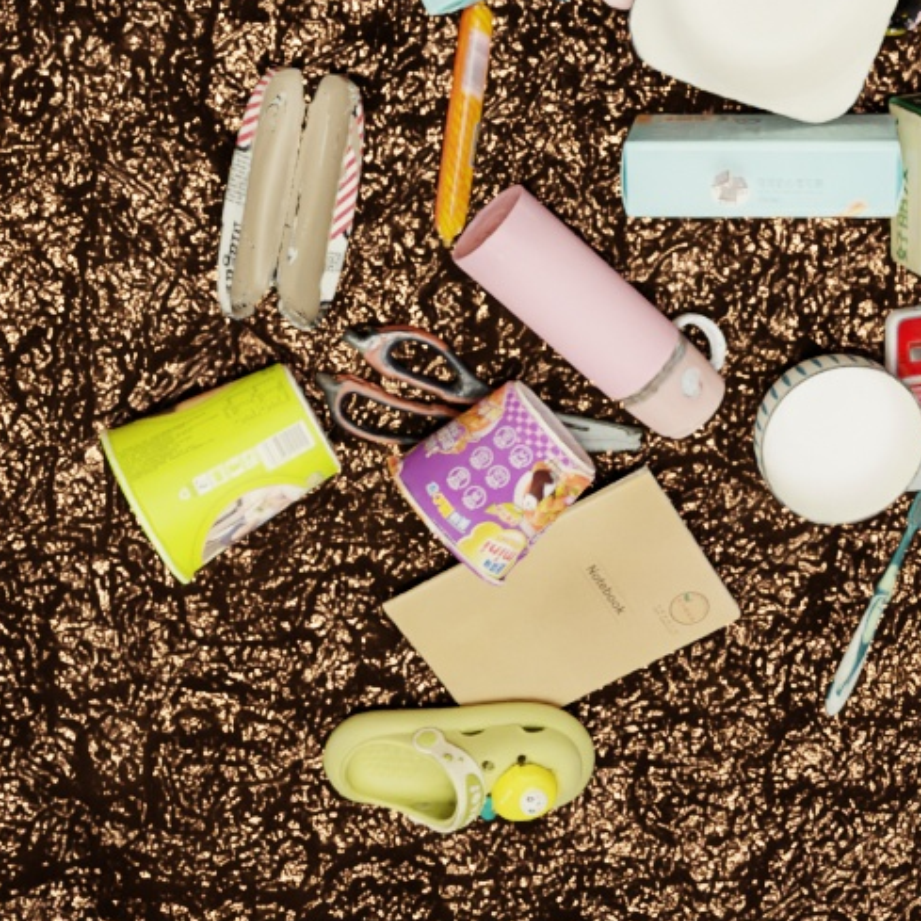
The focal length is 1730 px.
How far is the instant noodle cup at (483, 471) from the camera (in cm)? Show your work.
Edges: (433, 532), (556, 415)
Actual span parallel to the image plane ≈ 11.1 cm
Span in the image = √((556 - 433)² + (532 - 415)²) = 170 px
Depth = focal length × actual span / span in the image = 1730 × 11.1 / 170 = 113.0 cm
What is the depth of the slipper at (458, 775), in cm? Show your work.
Edges: (326, 777), (594, 760)
Actual span parallel to the image plane ≈ 18.7 cm
Span in the image = √((594 - 326)² + (777 - 760)²) = 269 px
Depth = focal length × actual span / span in the image = 1730 × 18.7 / 269 = 120.3 cm
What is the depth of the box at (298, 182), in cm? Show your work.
Edges: (333, 73), (295, 327)
Actual span parallel to the image plane ≈ 15.9 cm
Span in the image = √((333 - 295)² + (327 - 73)²) = 257 px
Depth = focal length × actual span / span in the image = 1730 × 15.9 / 257 = 107.0 cm
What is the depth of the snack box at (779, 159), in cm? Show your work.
Edges: (621, 166), (901, 166)
Actual span parallel to the image plane ≈ 17.8 cm
Span in the image = 901 - 621 = 280 px
Depth = focal length × actual span / span in the image = 1730 × 17.8 / 280 = 110.0 cm
